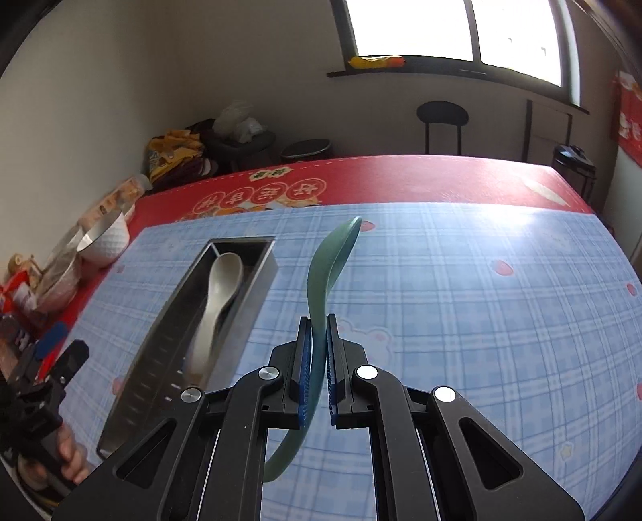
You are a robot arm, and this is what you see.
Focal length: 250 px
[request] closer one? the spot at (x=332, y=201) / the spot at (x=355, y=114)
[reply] The spot at (x=332, y=201).
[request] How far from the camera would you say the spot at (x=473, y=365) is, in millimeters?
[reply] 160 millimeters.
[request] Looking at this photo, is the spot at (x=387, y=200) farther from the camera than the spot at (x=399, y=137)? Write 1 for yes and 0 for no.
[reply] 0
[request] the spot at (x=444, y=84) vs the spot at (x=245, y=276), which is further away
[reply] The spot at (x=444, y=84).
